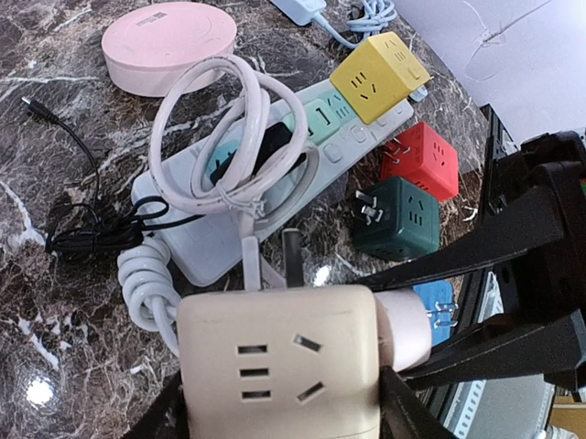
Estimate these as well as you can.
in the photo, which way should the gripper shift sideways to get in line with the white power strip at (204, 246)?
Left.
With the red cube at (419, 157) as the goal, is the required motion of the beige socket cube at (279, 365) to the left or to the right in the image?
Right.
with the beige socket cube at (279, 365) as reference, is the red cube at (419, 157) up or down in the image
Up.
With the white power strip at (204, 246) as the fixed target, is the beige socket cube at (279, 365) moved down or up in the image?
Up.
